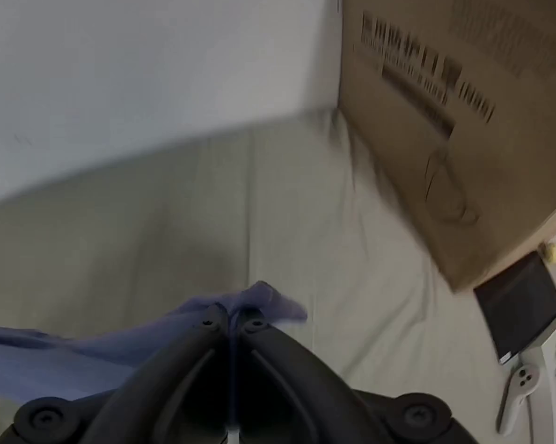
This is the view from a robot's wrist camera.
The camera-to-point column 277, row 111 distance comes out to 0.69 metres.
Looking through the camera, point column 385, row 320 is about 0.39 metres away.
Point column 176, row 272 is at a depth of 0.43 metres.
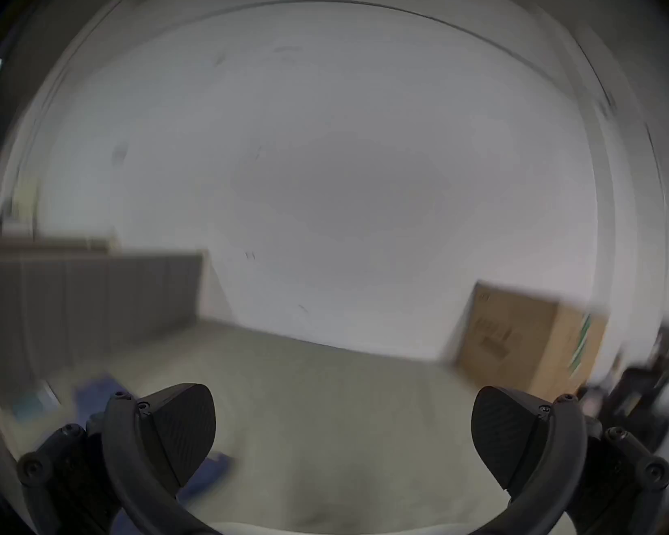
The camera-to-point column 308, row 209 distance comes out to 1.15 metres.
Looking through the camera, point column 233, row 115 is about 1.12 metres away.
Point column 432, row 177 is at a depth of 1.14 metres.
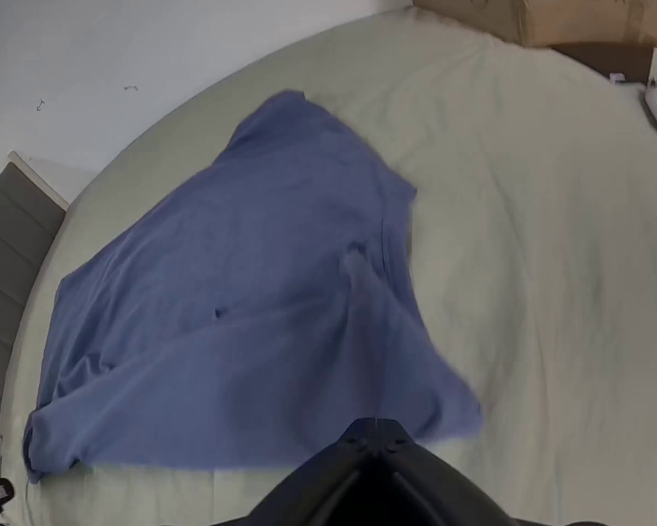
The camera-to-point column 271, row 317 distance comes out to 0.23 metres.
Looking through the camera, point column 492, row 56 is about 0.36 metres away.
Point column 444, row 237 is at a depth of 0.22 metres.
